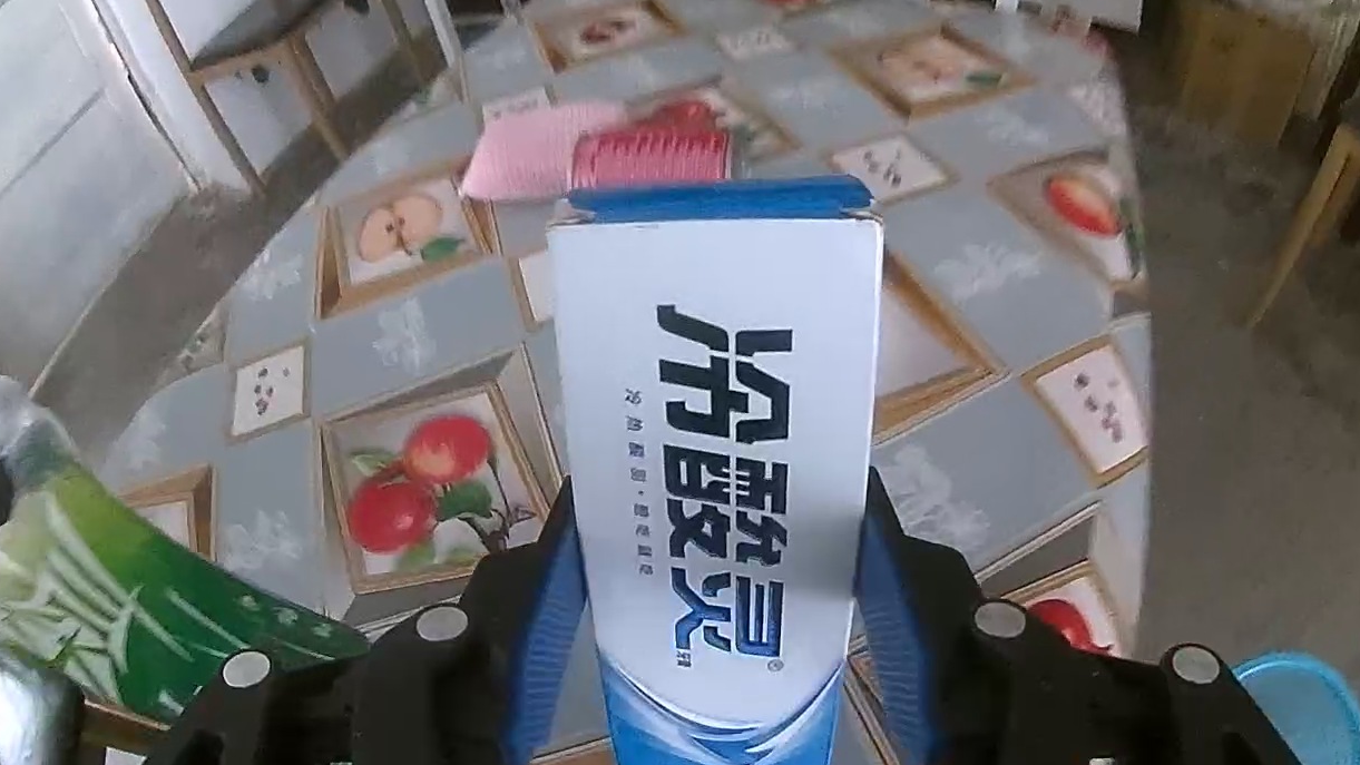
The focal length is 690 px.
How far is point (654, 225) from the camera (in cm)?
8.8
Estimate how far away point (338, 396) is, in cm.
35.2
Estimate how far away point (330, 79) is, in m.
1.47
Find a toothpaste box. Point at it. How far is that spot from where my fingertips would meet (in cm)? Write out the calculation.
Where the fingertips would meet: pixel (720, 514), depth ≈ 12.9 cm
Toothpaste box: pixel (720, 311), depth ≈ 9.1 cm
Forward = object depth - fingertip depth = 9.1 - 12.9 = -3.8 cm
Right of the fingertips ≈ 0.0 cm
Down from the fingertips ≈ -3.8 cm
Straight-line distance = sqrt(forward^2 + right^2 + down^2) = sqrt((-3.8)^2 + 0.0^2 + (-3.8)^2) = 5.4 cm
